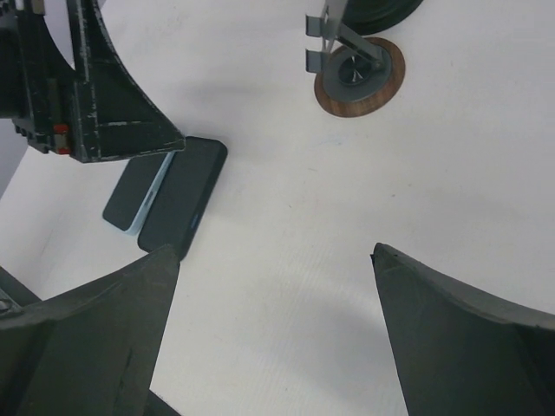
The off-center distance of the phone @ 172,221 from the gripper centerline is 12.2 cm left.
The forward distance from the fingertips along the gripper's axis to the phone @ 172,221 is 15.9 cm.
